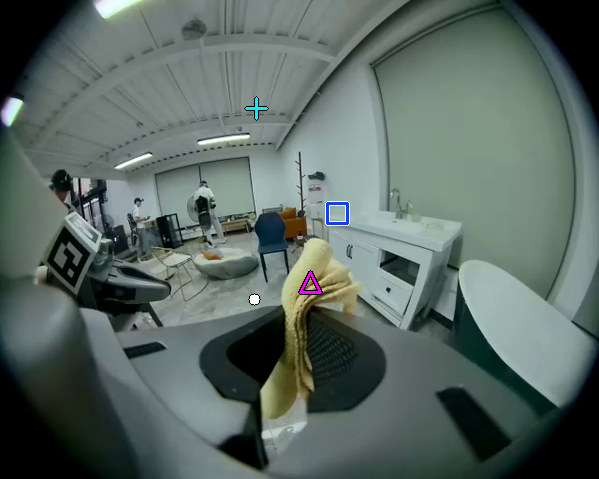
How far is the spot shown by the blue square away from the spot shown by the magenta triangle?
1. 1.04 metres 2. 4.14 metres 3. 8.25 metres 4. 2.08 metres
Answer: 4
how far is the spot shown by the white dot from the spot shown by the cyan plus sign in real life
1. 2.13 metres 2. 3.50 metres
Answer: 2
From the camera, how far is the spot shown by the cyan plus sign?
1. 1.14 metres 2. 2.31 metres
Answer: 2
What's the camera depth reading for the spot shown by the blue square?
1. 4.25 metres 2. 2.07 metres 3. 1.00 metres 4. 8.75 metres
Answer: 2
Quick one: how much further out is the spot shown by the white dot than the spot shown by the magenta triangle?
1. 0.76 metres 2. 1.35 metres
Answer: 2
